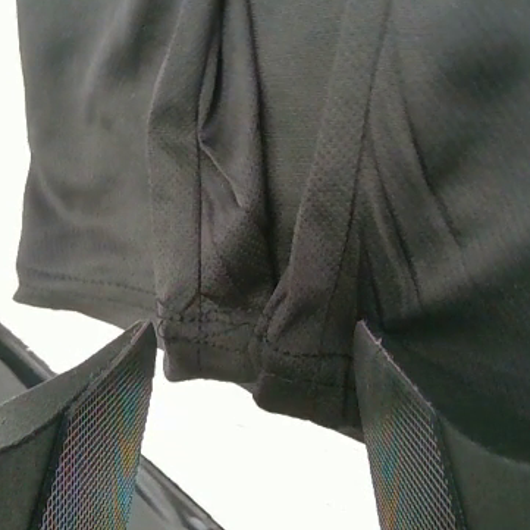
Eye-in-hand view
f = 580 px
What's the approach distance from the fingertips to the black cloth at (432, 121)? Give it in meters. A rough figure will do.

about 0.02 meters

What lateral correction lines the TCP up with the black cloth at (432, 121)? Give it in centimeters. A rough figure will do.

right by 4 centimeters

